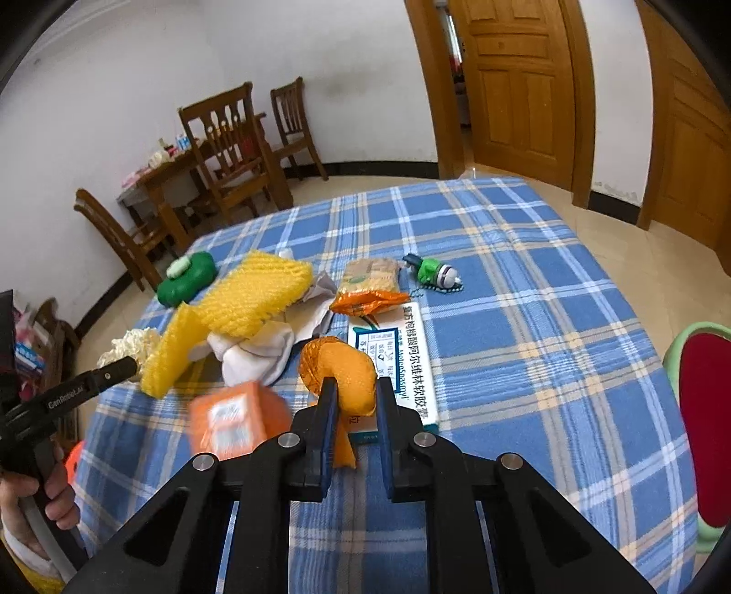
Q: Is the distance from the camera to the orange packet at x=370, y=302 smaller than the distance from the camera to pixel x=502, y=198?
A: yes
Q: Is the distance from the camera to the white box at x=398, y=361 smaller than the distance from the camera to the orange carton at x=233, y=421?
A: no
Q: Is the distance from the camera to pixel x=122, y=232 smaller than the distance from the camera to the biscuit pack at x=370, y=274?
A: no
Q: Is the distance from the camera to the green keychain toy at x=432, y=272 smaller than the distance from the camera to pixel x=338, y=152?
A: yes
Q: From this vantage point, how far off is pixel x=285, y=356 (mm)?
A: 196
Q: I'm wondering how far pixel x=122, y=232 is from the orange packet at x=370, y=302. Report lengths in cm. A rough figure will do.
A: 159
